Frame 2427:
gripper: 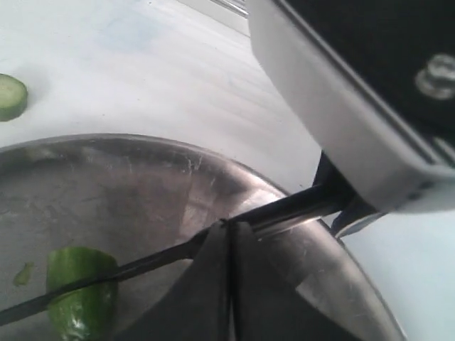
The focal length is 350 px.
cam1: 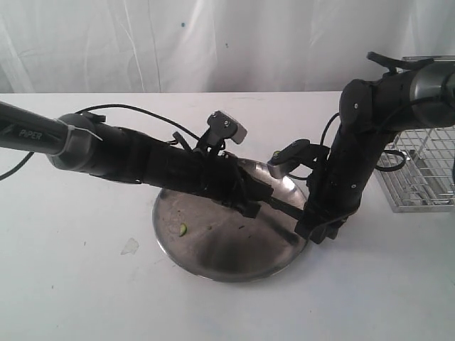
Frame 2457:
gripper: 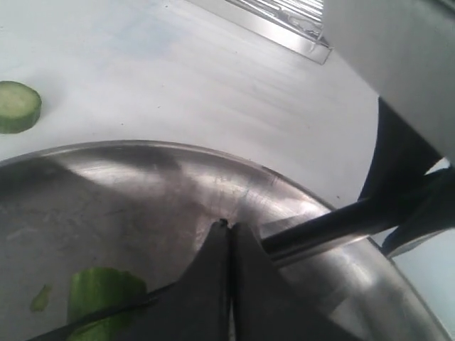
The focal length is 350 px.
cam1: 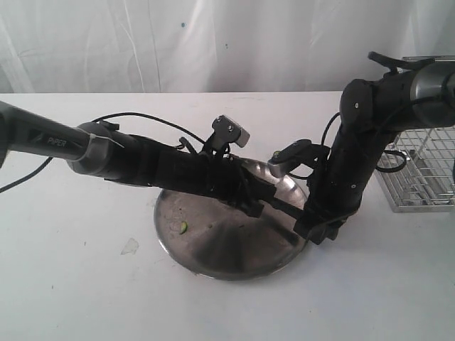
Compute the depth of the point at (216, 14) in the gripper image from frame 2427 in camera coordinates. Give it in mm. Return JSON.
{"answer_mm": 317}

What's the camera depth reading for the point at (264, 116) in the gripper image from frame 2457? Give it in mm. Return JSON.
{"answer_mm": 236}

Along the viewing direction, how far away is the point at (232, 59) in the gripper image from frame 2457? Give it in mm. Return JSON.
{"answer_mm": 268}

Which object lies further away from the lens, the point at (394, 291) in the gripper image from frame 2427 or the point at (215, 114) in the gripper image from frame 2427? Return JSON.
{"answer": "point at (215, 114) in the gripper image from frame 2427"}

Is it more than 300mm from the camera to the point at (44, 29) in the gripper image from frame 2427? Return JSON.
{"answer": false}

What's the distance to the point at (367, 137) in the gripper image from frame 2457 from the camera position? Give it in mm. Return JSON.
{"answer_mm": 250}

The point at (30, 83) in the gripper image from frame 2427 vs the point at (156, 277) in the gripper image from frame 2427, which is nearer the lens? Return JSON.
{"answer": "point at (156, 277) in the gripper image from frame 2427"}

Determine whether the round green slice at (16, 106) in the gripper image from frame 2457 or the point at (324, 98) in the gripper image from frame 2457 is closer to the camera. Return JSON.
{"answer": "round green slice at (16, 106) in the gripper image from frame 2457"}

